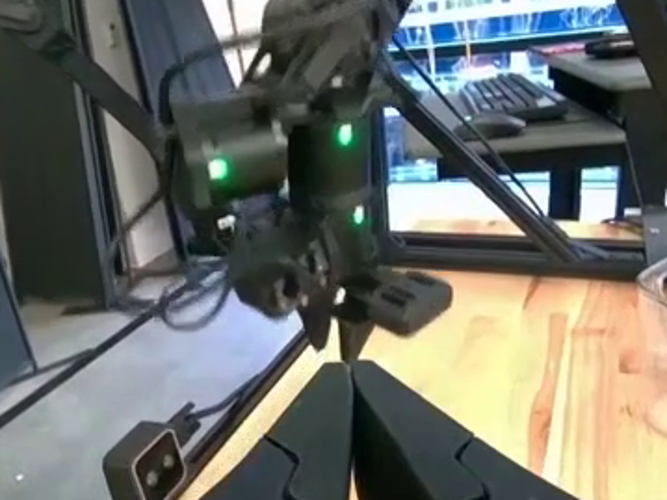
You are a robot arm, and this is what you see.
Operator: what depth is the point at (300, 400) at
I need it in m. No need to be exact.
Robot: 0.08 meters
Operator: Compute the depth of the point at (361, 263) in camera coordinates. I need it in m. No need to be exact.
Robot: 0.42 meters
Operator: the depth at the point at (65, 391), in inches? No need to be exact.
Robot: 81 inches
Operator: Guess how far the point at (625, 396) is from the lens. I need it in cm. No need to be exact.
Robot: 46 centimeters
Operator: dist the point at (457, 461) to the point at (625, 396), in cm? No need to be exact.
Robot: 46 centimeters
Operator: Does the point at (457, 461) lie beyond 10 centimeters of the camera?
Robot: nope
